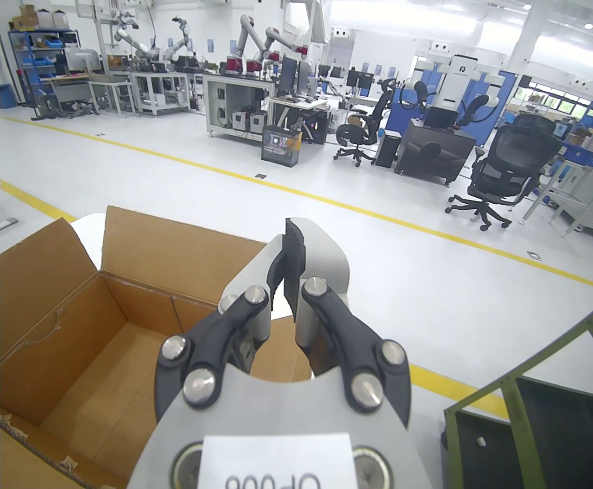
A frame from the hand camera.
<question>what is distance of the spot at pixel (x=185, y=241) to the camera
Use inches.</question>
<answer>14.3 inches.</answer>
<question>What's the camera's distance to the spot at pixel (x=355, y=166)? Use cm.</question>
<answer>327.3 centimeters.</answer>
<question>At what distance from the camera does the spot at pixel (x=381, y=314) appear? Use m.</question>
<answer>1.284 meters.</answer>
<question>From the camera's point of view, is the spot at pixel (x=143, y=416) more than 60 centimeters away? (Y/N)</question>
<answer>N.</answer>
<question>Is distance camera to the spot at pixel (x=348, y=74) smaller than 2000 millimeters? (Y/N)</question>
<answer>N.</answer>
